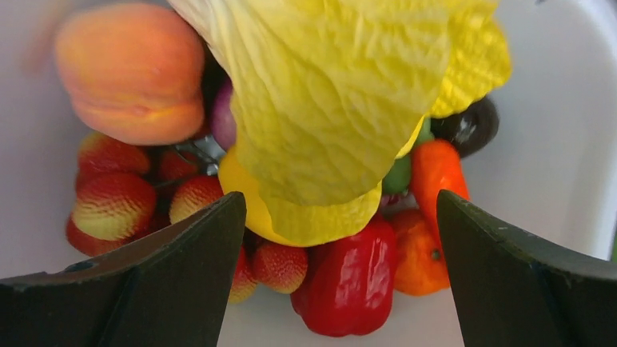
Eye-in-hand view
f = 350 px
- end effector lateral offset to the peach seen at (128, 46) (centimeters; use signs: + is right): -10
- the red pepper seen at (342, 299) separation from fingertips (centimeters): 11
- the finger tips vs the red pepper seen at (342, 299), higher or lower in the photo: higher
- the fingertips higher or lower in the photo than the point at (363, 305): higher
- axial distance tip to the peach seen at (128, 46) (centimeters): 6
